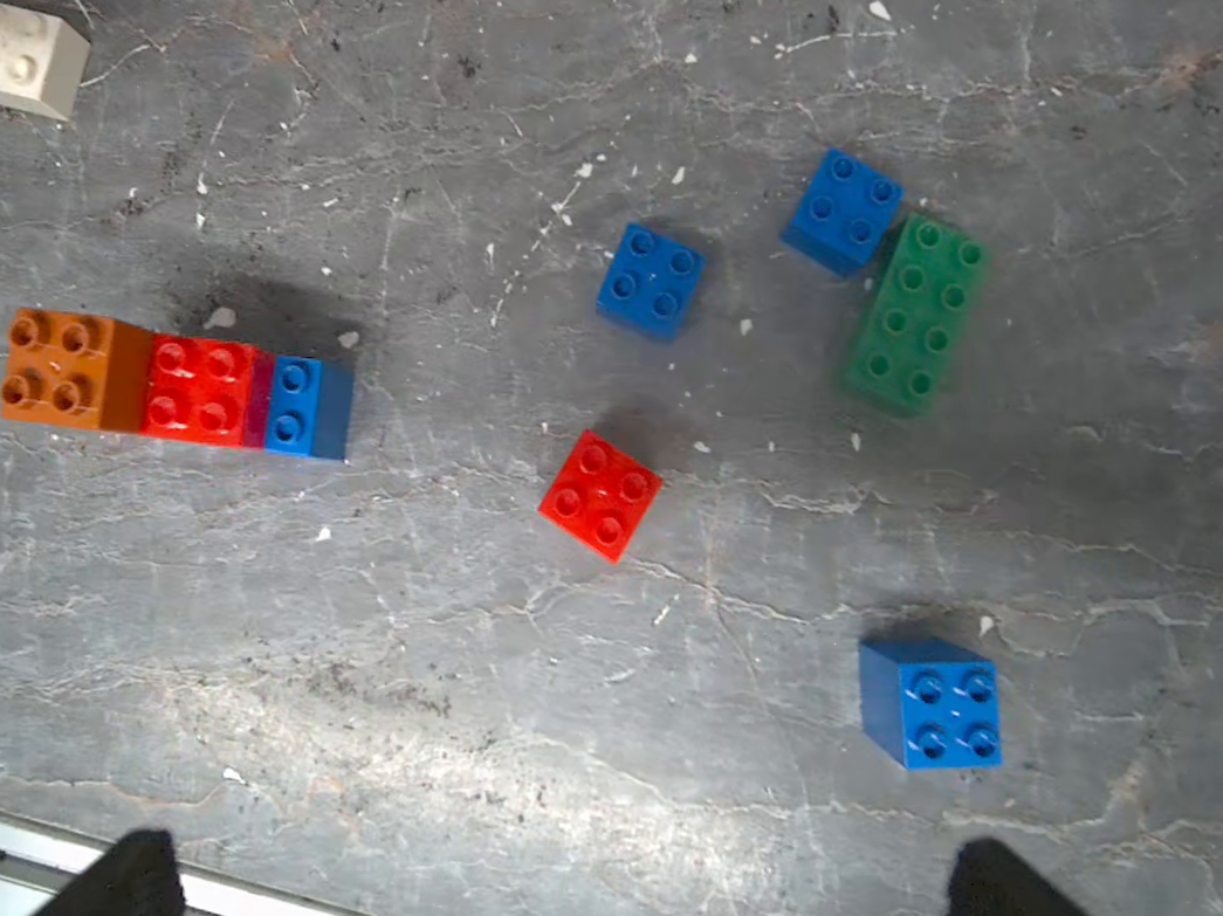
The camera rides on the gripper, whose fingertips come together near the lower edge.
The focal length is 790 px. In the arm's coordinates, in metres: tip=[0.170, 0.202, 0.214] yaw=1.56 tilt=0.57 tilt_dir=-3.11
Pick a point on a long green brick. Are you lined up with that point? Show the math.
Long green brick: at (914, 315)
Going straight down, the gripper lands at: (594, 628)
Offset right in the picture ≈ 0.117 m
Offset up in the picture ≈ 0.108 m
Picture right, in the arm's axes = (cos(yaw), sin(yaw)) = (cos(1.56), sin(1.56)) = (0.011, 1.000)
Picture up, in the arm's axes = (-sin(yaw), cos(yaw)) = (-1.000, 0.011)
Move = offset right × picture right + offset up × picture up = 0.117 × (0.011, 1.000) + 0.108 × (-1.000, 0.011) = (-0.107, 0.118) m
New position = tip + move = (0.170, 0.202) + (-0.107, 0.118) = (0.063, 0.320) m
Distance to move = √((-0.107)² + 0.118²) = 0.159 m
Lined up (within 0.02 m)? 0.159 ≥ 0.02, so no
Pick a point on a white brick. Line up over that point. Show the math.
White brick: at (28, 60)
Going straight down, the gripper lands at: (594, 628)
Offset right in the picture ≈ -0.215 m
Offset up in the picture ≈ 0.201 m
Picture right, in the arm's axes = (cos(yaw), sin(yaw)) = (cos(1.56), sin(1.56)) = (0.011, 1.000)
Picture up, in the arm's axes = (-sin(yaw), cos(yaw)) = (-1.000, 0.011)
Move = offset right × picture right + offset up × picture up = -0.215 × (0.011, 1.000) + 0.201 × (-1.000, 0.011) = (-0.203, -0.213) m
New position = tip + move = (0.170, 0.202) + (-0.203, -0.213) = (-0.033, -0.011) m
Distance to move = √((-0.203)² + (-0.213)²) = 0.294 m
Lined up before moving (within 0.02 m)? 0.294 ≥ 0.02, so no
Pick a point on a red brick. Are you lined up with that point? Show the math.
Red brick: at (598, 494)
Going straight down, the gripper lands at: (594, 628)
Offset right in the picture ≈ 0.001 m
Offset up in the picture ≈ 0.047 m
Picture right, in the arm's axes = (cos(yaw), sin(yaw)) = (cos(1.56), sin(1.56)) = (0.011, 1.000)
Picture up, in the arm's axes = (-sin(yaw), cos(yaw)) = (-1.000, 0.011)
Move = offset right × picture right + offset up × picture up = 0.001 × (0.011, 1.000) + 0.047 × (-1.000, 0.011) = (-0.047, 0.002) m
New position = tip + move = (0.170, 0.202) + (-0.047, 0.002) = (0.123, 0.204) m
Distance to move = √((-0.047)² + 0.002²) = 0.047 m
Lined up (within 0.02 m)? 0.047 ≥ 0.02, so no
